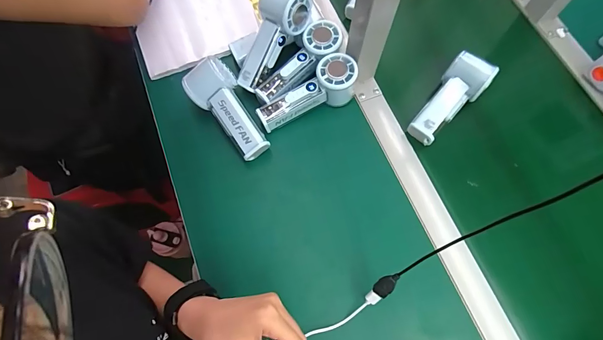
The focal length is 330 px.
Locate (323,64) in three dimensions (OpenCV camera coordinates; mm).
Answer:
(31, -150, 470)

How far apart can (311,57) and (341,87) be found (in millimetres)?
72

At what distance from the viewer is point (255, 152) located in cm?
45.8

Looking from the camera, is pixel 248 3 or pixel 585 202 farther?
pixel 585 202

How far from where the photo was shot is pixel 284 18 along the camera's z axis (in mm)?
455

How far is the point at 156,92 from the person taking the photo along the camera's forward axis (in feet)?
1.724

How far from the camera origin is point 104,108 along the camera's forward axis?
642 millimetres

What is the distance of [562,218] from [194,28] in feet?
2.732

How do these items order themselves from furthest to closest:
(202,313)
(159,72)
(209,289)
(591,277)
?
(591,277)
(159,72)
(209,289)
(202,313)

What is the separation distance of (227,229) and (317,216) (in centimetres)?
13.0

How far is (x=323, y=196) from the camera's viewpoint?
0.476 meters

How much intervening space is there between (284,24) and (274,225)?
28.1cm

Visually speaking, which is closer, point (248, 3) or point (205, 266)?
point (205, 266)

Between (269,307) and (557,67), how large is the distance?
2.073 feet

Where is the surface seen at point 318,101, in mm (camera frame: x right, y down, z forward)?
(24, -100, 484)

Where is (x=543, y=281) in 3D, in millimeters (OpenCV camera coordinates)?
(528, 243, 725)

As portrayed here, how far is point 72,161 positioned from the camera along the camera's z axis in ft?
2.101

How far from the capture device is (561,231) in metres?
0.715

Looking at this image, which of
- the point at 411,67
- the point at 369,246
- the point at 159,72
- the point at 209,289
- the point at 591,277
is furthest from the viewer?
the point at 411,67

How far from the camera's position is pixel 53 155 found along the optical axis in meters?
0.624

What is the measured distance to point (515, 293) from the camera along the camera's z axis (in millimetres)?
754

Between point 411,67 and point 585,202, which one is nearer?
point 585,202

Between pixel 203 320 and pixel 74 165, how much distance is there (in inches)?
20.13
